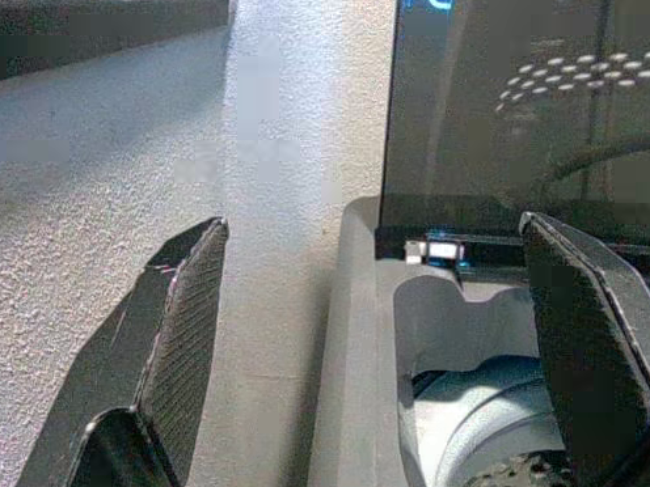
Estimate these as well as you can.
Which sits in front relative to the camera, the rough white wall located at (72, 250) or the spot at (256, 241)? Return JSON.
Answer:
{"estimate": "rough white wall located at (72, 250)"}
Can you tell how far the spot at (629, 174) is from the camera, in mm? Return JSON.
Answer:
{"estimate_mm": 392}
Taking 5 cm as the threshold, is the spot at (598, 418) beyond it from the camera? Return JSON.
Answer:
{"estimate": true}
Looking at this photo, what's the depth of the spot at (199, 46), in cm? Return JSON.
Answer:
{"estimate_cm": 40.9}
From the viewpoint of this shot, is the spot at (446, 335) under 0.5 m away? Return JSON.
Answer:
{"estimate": true}
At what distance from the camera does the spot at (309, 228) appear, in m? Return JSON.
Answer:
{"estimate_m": 0.600}
